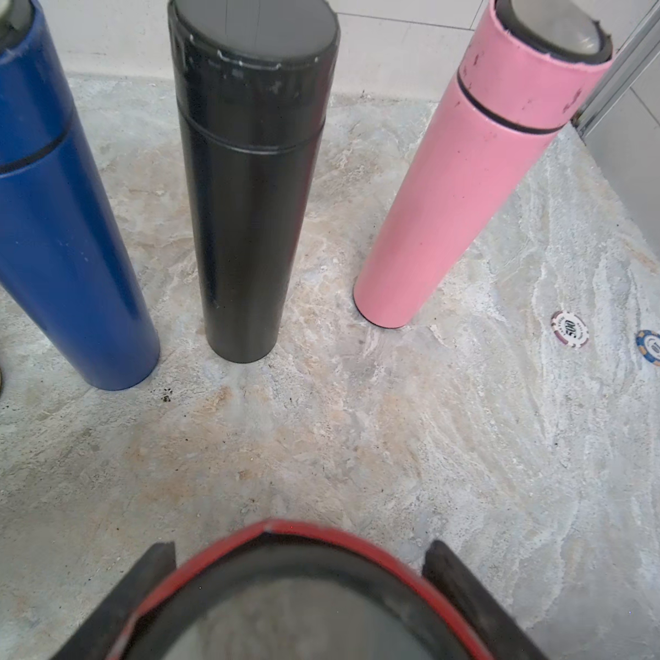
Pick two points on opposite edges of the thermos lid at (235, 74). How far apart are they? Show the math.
Physical size ~ 5.6 cm
Endpoints: (175, 74), (331, 74)
Size in pixels = 331 - 175 = 156 px
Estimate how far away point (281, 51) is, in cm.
12.2
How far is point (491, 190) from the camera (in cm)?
21.7
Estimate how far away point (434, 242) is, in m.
0.26
